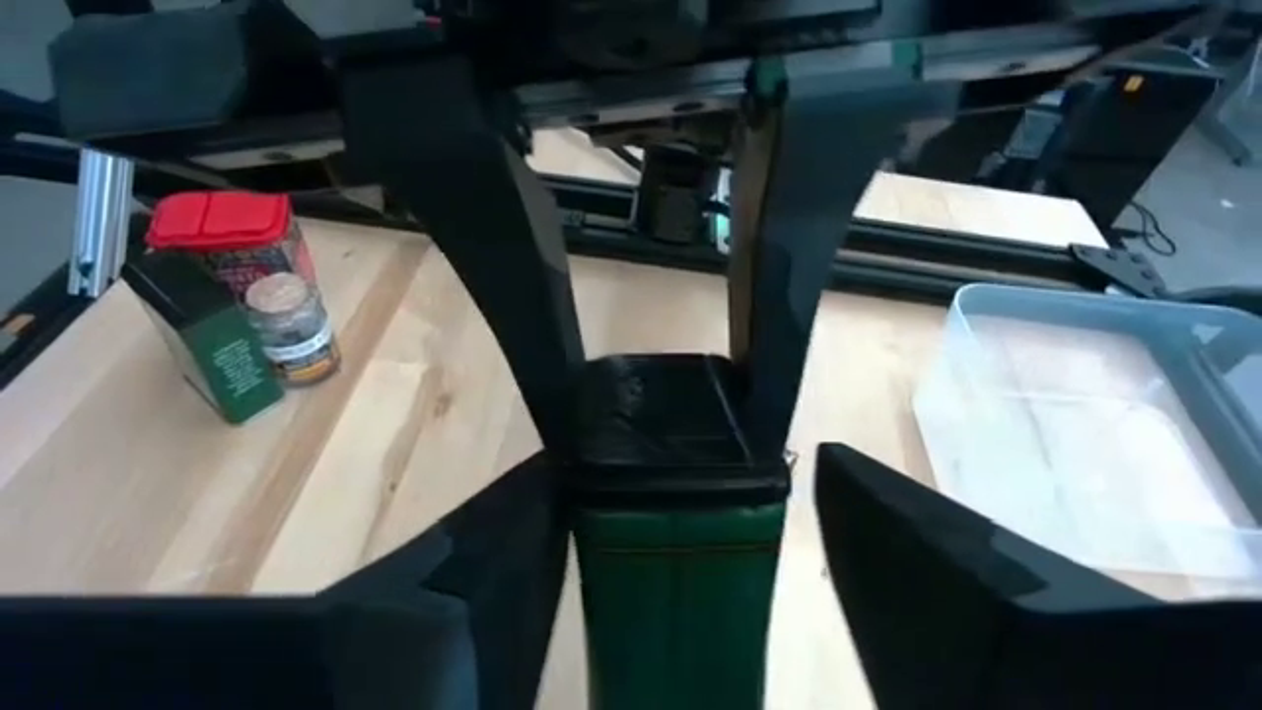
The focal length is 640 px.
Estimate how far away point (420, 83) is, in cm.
10.2
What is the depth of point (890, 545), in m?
0.080
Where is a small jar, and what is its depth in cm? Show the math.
Location: (286, 314)
Edges: (270, 276), (316, 380)
Size in the image = √((316 − 270)² + (380 − 276)²) = 114 px
Physical size ≈ 6.3 cm
Distance from the camera = focal length × physical size ÷ size in the image = 640 × 6.3 ÷ 114 = 35.4 cm
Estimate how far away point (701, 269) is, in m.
0.477
